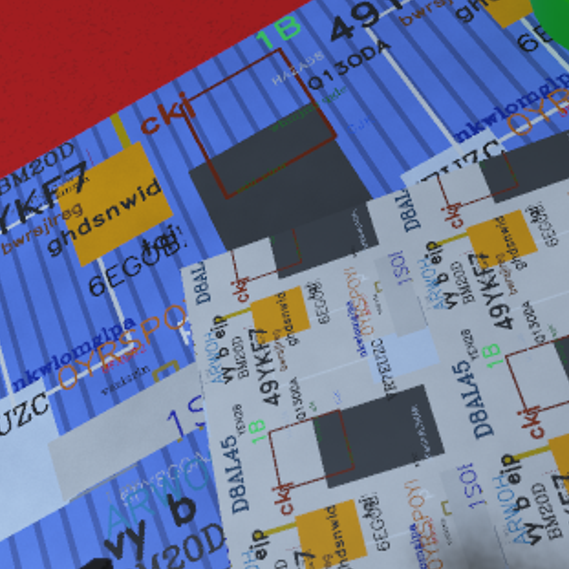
1. Please report the distance between the lens and point <375, 392>. In centimeters, please. No need to be exact.
27cm.
2. depth from camera for point <524, 209>
In centimeters, please. No need to be exact.
29cm.
3. Which of point <363, 513> and point <209, 143> is at the greater distance from the camera?
Point <209, 143>.
4. Which is closer: point <105, 293>, point <540, 191>?
Point <540, 191>.
5. Give the 3D distance separating point <363, 513> and point <524, 209>. In centimeters, please. No need to be exact.
14cm.
6. How far is point <235, 432> from where the picture was taken? In centimeters, please. No need to be exact.
28cm.
